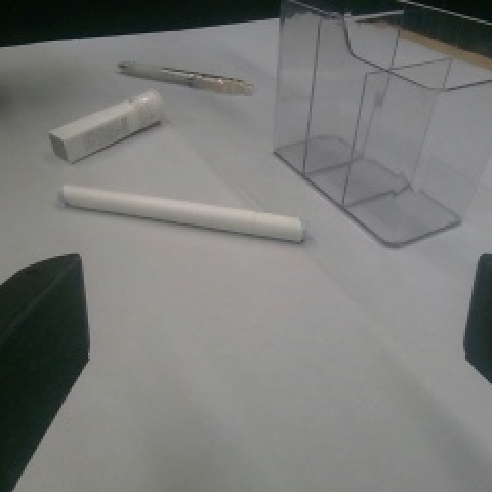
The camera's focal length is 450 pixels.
Question: With pixel x increasing to the right, is the organizer seen at 398,121's x-coordinate minus the image centre's x negative or positive?
Answer: positive

Question: After a quarter turn to the left, which edge would the short white tube be closer to, the bottom or top?
Answer: bottom

Question: Would tapping the organizer seen at 398,121 from the right move it closer to the middle of the image?
Answer: yes

Question: Is the claim 'the short white tube is not on the right side of the photo' correct?
Answer: yes

